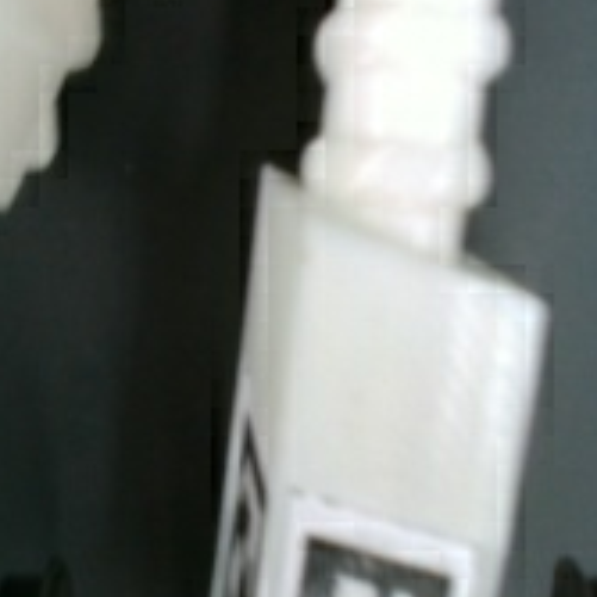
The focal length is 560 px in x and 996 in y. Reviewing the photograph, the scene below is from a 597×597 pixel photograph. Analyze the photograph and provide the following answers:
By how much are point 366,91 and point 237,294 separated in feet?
0.103

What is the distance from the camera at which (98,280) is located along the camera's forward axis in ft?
0.287

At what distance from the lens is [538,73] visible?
9.9 centimetres

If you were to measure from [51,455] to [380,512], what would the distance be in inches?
2.11

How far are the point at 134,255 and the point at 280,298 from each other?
0.030 m

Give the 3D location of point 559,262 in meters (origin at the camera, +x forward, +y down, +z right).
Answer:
(0.105, -0.004, 0.047)

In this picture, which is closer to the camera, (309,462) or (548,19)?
(309,462)

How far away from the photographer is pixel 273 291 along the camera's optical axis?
0.245 feet

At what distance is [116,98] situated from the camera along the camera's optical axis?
0.085 metres

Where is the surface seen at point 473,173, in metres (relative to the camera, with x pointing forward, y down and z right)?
(0.074, -0.009, 0.023)

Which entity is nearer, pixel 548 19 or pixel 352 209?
pixel 352 209

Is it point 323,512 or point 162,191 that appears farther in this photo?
point 162,191

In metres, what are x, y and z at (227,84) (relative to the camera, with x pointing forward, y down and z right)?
(0.088, -0.019, -0.011)

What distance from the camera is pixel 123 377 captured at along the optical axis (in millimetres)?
90

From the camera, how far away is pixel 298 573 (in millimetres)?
68

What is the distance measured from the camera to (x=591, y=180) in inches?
4.10

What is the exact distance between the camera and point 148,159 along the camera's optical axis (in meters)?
0.087

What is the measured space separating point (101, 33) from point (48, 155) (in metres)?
0.020

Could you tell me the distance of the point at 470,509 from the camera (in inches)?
2.78

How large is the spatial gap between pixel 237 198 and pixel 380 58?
0.029 m

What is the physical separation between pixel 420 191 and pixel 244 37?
3.3cm
